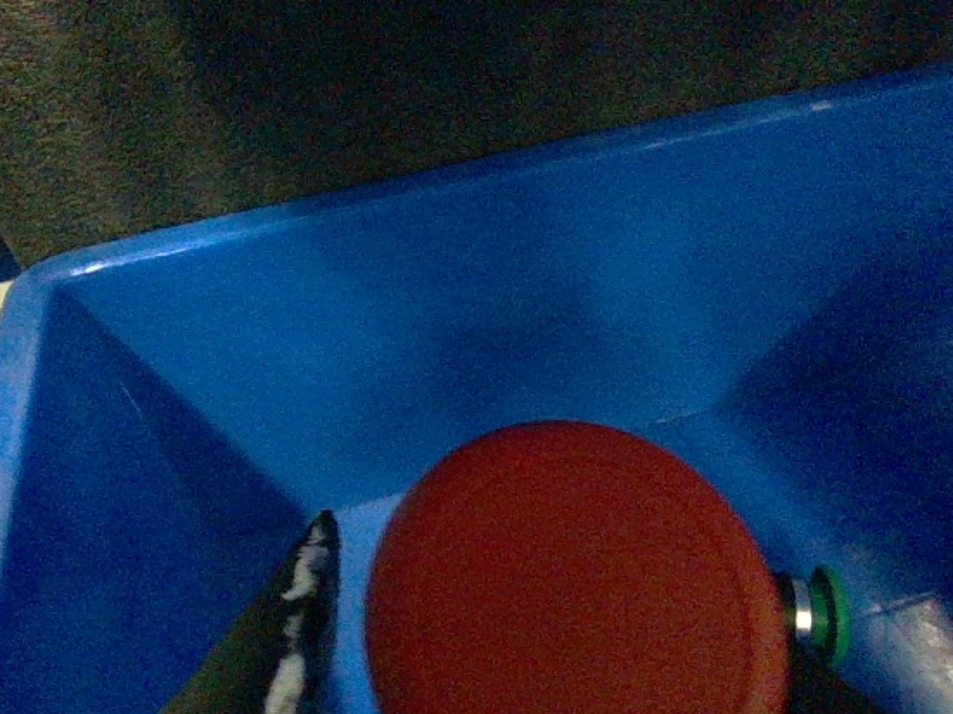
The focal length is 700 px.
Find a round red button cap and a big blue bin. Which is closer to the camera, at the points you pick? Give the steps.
Round red button cap: at (575, 614), depth ≈ 6.7 cm
Big blue bin: at (720, 286), depth ≈ 31.9 cm
Comparison: 6.7 < 31.9
Closer to the camera: round red button cap
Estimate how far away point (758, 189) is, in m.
0.287
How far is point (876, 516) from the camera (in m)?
0.325
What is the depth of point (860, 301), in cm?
35.2
